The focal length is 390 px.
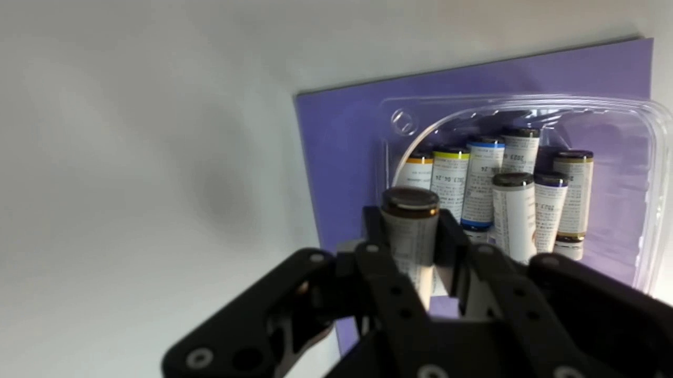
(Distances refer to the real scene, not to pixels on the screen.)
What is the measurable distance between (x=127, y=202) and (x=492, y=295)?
227 millimetres

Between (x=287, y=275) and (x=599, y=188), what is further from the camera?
(x=599, y=188)

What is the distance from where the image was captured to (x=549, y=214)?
10.27 inches

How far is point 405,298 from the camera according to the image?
94mm

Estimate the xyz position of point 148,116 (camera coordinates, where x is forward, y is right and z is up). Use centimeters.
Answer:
(23.6, -11.6, 4.6)

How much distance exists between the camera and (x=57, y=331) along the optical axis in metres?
0.253

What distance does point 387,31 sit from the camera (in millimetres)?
247

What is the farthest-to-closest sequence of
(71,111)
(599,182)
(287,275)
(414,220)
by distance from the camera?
(599,182), (71,111), (414,220), (287,275)

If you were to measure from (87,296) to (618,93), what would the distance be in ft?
1.287

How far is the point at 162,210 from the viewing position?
0.815 ft

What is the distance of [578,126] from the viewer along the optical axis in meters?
0.277

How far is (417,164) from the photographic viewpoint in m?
0.244

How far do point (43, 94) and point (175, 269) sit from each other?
13.0 centimetres

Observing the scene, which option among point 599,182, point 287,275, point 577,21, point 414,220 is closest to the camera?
point 287,275

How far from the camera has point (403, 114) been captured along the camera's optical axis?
25.8 centimetres

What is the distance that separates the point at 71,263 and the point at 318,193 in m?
0.164

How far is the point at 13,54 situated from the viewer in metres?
0.219

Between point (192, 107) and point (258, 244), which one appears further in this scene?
point (258, 244)

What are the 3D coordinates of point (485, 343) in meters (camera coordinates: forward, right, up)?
(0.089, 0.033, -0.035)

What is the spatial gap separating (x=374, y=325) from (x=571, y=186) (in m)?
0.229

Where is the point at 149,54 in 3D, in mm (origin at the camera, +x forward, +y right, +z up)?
(229, -112, 81)

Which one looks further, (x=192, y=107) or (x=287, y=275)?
(x=192, y=107)

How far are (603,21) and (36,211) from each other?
39.2 centimetres
